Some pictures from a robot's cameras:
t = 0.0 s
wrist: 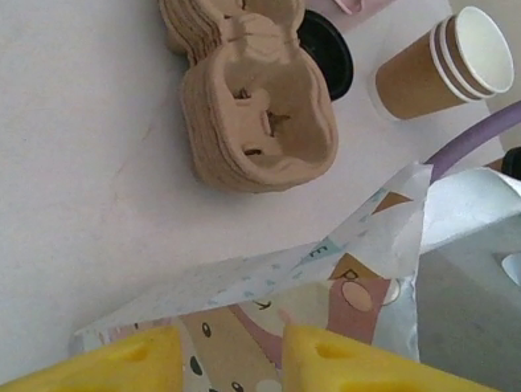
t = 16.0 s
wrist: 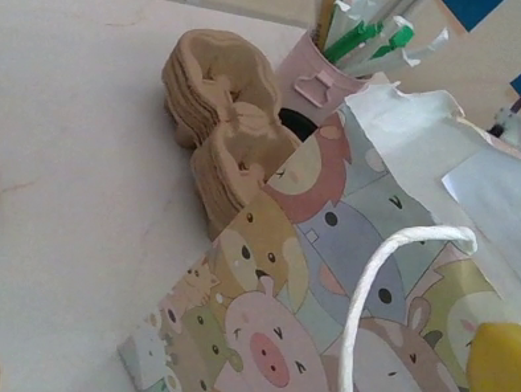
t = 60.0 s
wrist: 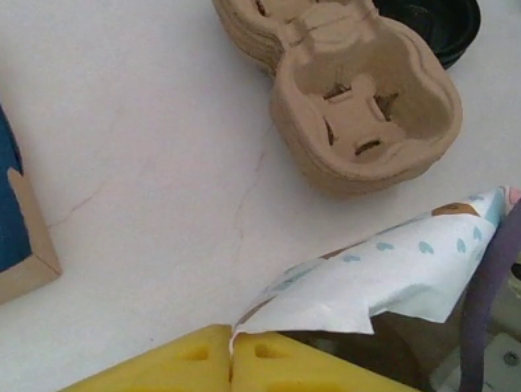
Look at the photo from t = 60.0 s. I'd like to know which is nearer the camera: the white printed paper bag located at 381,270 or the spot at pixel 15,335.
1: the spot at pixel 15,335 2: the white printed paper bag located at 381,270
2
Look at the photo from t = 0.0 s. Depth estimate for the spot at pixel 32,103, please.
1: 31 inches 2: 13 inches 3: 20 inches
2
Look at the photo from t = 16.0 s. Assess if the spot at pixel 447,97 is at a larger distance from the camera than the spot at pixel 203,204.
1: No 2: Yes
1
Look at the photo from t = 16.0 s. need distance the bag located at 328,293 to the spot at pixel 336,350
1 inch
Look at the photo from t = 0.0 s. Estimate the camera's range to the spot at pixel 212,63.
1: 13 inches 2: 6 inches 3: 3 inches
1
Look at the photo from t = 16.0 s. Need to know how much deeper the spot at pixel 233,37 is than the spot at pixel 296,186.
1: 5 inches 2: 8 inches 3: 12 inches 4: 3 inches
3
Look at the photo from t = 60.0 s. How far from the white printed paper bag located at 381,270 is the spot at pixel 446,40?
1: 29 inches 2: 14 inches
2
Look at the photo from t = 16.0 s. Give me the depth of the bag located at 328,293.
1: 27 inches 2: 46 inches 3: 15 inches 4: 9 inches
4
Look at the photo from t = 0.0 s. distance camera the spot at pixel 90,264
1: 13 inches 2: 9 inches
1
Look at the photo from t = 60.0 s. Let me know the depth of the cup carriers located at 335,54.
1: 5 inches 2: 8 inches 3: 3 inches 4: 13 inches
4
